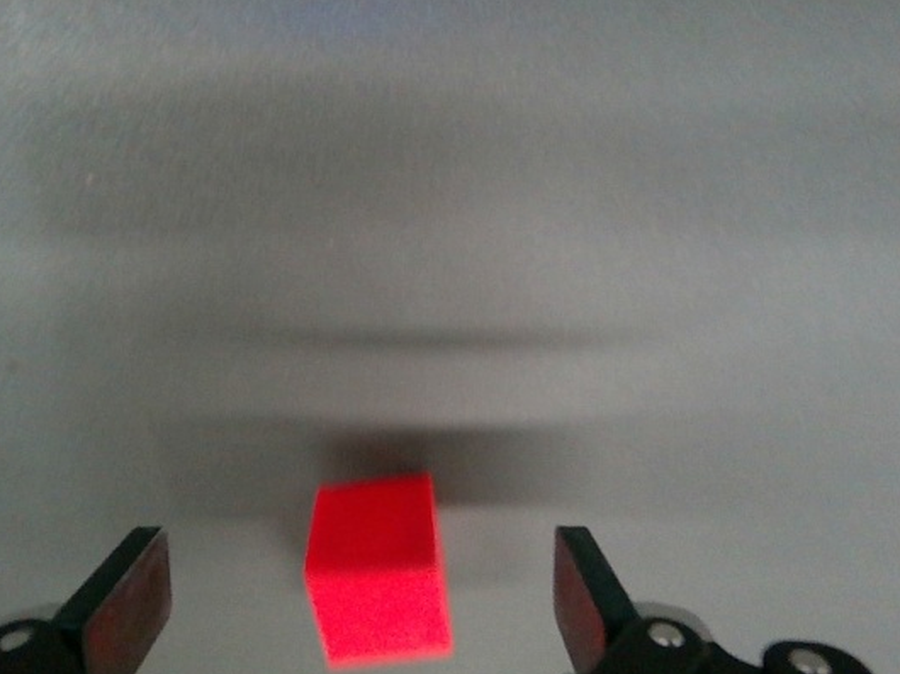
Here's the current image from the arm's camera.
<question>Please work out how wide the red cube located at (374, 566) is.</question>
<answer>1.3 inches</answer>
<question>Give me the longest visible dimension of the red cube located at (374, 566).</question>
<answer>1.9 inches</answer>
